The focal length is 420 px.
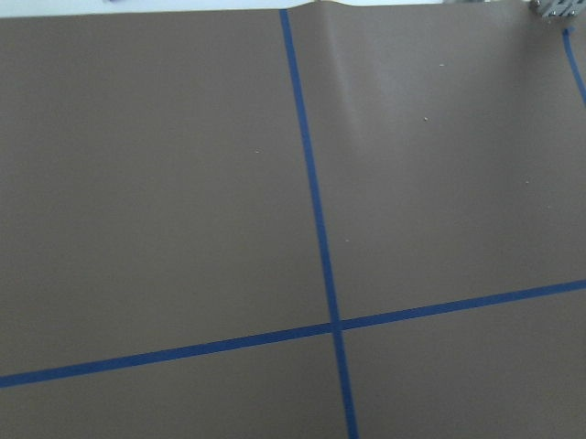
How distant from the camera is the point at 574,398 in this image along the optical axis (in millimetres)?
465

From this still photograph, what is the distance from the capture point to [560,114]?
568 millimetres

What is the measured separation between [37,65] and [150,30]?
0.133 metres

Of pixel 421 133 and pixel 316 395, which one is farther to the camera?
pixel 421 133

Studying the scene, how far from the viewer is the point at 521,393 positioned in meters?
0.458

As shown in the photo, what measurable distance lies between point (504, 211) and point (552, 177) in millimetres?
89

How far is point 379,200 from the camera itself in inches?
19.52

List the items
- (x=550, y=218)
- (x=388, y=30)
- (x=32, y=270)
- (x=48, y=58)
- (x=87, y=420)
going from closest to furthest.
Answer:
(x=87, y=420)
(x=32, y=270)
(x=48, y=58)
(x=550, y=218)
(x=388, y=30)

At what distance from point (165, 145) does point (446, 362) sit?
388mm

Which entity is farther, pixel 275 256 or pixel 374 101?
pixel 374 101

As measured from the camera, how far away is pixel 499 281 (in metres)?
0.490

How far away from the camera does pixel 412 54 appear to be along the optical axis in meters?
0.559

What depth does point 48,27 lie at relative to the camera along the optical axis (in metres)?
0.495

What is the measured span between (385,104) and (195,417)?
414mm

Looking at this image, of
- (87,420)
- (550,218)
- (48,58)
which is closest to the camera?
(87,420)

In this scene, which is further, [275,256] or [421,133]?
[421,133]

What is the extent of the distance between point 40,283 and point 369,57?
0.460 meters

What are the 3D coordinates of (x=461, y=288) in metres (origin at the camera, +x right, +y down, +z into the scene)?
(0.191, 0.076, 0.481)

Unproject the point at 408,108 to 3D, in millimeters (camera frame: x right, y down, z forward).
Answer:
(146, -142, 535)

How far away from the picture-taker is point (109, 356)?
16.16 inches

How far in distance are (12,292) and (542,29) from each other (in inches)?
29.23

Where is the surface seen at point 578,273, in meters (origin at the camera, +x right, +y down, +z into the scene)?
(0.342, 0.062, 0.508)

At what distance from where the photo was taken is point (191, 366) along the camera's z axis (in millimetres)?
418
